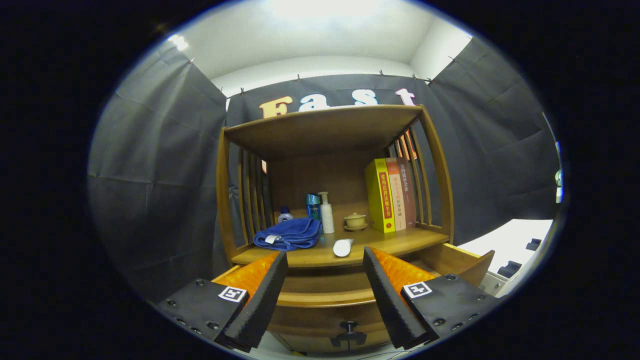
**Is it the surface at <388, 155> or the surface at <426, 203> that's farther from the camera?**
The surface at <388, 155>, by depth.

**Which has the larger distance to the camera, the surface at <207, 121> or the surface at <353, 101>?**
The surface at <353, 101>.

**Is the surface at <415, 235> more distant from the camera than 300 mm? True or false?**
true

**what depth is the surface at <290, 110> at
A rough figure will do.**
I'd estimate 1123 mm.

